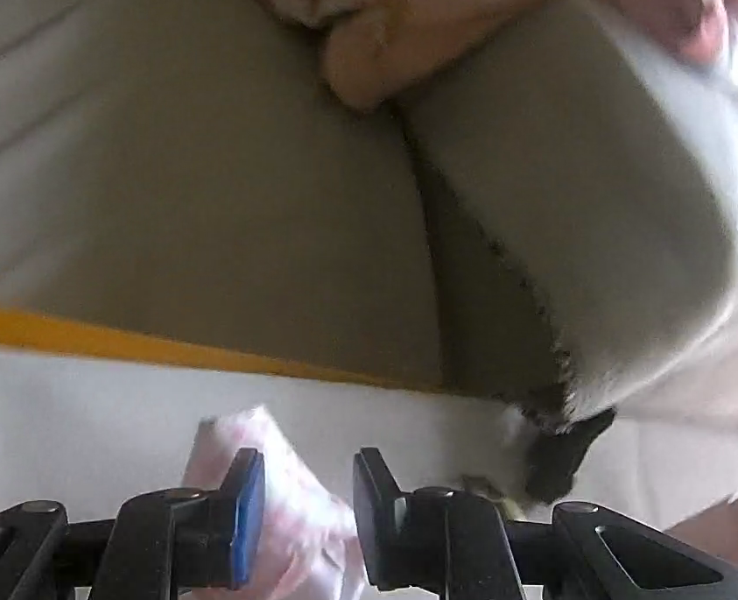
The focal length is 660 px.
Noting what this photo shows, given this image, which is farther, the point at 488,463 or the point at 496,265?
the point at 496,265

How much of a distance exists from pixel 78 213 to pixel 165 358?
0.471 ft

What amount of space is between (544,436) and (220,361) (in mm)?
147

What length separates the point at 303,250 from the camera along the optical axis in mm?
391

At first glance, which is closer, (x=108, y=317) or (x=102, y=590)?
(x=102, y=590)

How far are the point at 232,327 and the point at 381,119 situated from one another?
0.836 ft

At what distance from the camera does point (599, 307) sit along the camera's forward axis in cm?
27.6

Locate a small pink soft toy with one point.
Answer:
(294,515)

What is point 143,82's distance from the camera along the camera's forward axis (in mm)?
412

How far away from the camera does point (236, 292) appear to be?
0.349m

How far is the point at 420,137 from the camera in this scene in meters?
0.508

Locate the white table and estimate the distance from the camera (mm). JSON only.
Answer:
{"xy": [76, 418], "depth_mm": 199}

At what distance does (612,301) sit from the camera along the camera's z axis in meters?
0.274

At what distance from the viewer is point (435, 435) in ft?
0.874

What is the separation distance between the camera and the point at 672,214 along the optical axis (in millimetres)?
282

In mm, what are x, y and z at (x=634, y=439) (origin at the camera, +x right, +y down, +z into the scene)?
(143, 73, 325)

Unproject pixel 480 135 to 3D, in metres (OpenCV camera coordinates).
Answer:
(0.078, -0.113, 0.439)

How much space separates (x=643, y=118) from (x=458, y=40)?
0.173 metres

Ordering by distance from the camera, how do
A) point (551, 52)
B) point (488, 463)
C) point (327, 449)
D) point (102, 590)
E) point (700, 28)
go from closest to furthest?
point (102, 590)
point (327, 449)
point (488, 463)
point (700, 28)
point (551, 52)
